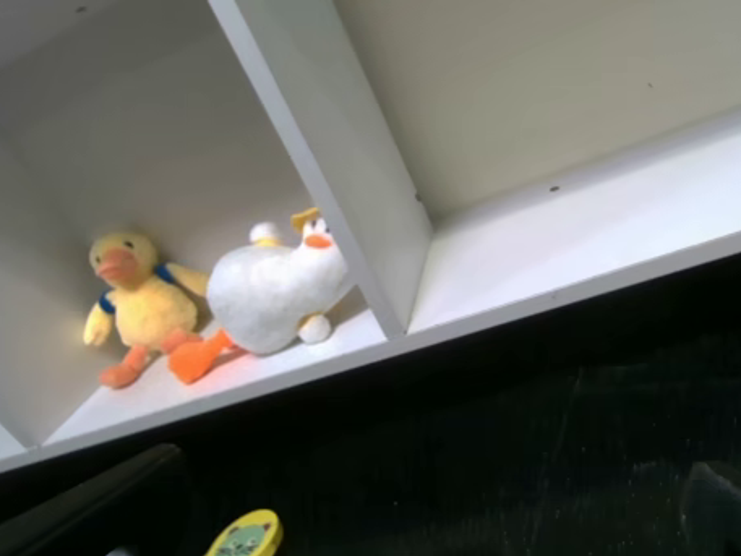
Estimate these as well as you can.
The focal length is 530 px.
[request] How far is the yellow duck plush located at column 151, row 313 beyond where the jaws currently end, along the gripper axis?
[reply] ~31.7 centimetres.
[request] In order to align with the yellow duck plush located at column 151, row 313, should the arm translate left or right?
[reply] Left.
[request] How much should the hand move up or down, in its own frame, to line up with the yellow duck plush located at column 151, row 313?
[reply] 15.5 centimetres down.
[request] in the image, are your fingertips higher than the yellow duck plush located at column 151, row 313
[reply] No.
